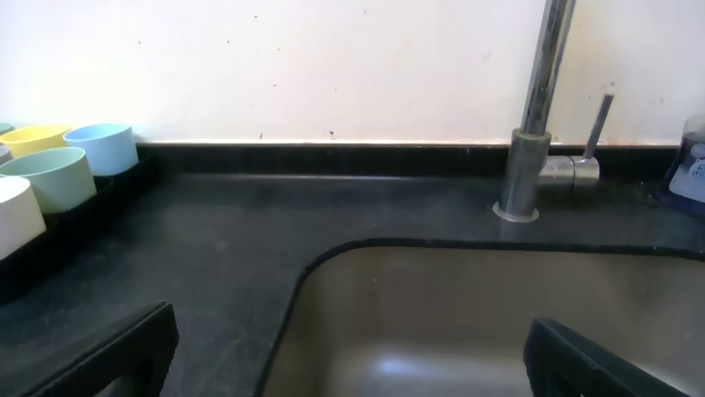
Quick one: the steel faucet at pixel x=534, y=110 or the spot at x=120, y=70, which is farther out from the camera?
spot at x=120, y=70
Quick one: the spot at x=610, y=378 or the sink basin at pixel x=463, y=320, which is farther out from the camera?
sink basin at pixel x=463, y=320
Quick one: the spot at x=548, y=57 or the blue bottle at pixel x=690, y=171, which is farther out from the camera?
blue bottle at pixel x=690, y=171
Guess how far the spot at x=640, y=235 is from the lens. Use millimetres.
369
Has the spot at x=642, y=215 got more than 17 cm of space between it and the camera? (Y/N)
Y
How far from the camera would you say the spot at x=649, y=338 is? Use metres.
0.377
